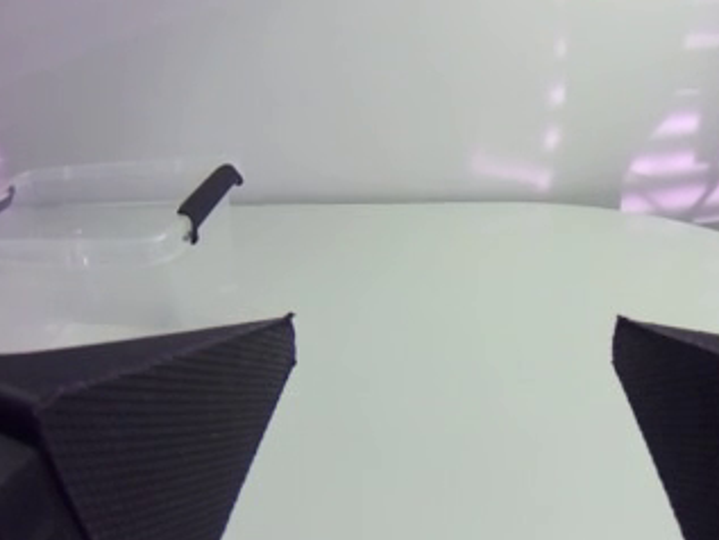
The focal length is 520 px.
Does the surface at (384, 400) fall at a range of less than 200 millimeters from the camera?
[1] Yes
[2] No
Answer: 2
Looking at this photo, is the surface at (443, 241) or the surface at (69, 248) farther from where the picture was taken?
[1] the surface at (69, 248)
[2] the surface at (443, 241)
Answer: 2
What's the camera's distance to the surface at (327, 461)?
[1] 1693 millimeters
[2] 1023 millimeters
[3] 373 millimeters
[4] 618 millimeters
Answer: 3
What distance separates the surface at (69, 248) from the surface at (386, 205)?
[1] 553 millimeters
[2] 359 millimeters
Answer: 1
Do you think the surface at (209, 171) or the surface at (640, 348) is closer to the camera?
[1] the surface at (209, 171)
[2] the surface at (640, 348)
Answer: 2
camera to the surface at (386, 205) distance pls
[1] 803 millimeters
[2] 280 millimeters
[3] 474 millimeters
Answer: 1
